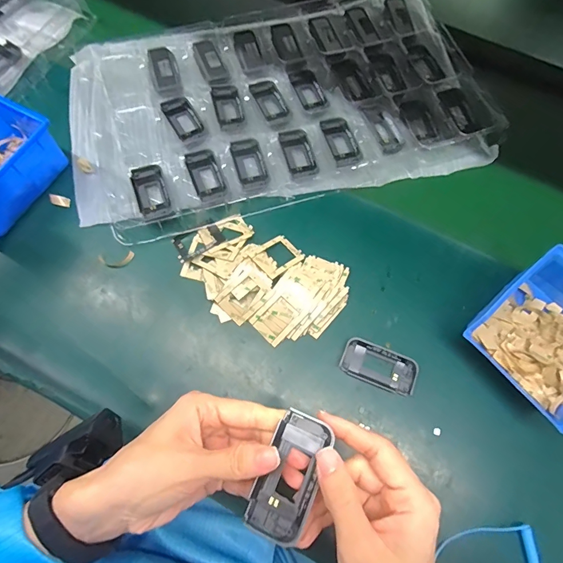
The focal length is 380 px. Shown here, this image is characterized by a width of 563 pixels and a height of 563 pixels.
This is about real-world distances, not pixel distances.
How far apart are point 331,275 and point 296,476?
0.720 feet

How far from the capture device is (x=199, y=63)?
52.3cm

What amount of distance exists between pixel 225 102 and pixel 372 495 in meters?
0.47

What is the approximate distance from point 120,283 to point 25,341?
115mm

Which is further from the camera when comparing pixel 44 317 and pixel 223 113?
pixel 223 113

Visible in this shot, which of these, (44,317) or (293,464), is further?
(44,317)

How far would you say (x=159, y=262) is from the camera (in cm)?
42.7

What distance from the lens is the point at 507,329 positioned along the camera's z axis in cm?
39.4

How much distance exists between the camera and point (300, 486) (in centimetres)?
25.1

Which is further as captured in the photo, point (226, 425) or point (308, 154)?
point (308, 154)

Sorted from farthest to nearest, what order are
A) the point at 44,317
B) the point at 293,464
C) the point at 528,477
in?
the point at 44,317
the point at 528,477
the point at 293,464

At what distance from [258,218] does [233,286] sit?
0.09m

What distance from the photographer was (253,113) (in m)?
0.50

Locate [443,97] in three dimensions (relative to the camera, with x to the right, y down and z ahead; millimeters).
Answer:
(218, -248, 518)

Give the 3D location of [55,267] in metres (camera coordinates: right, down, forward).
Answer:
(-0.258, -0.016, 0.433)

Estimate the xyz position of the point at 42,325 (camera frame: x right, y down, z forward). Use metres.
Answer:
(-0.259, 0.047, 0.410)

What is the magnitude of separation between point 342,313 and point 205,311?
0.15 m

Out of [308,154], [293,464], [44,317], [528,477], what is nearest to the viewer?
[293,464]

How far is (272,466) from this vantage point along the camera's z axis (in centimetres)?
24.1

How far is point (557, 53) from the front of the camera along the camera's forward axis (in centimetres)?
72.2

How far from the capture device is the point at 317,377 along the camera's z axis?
393 mm

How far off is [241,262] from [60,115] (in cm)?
34.7

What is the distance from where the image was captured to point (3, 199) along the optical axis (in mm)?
403
